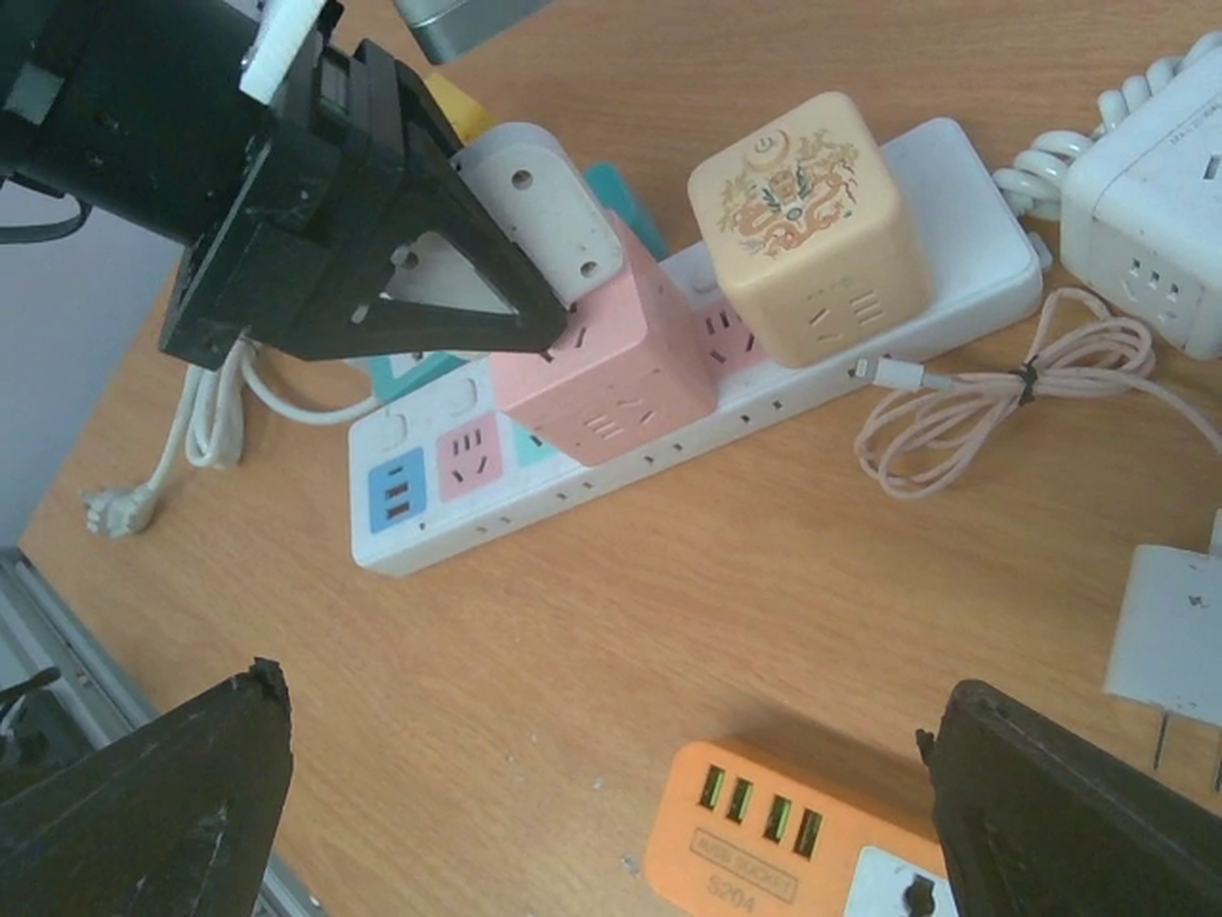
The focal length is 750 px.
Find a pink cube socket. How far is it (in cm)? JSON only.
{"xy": [625, 381], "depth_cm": 24.6}
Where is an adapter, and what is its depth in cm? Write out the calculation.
Pixel: (749, 839)
Edge pixels: (653, 829), (905, 829)
Apparent size = 905 - 653 = 252 px
Actual size ≈ 7.5 cm
Distance from the camera = focal length · actual size / apparent size = 750 · 7.5 / 252 = 22.3 cm
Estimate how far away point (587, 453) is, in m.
0.28
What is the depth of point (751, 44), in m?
0.37
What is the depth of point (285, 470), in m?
0.44
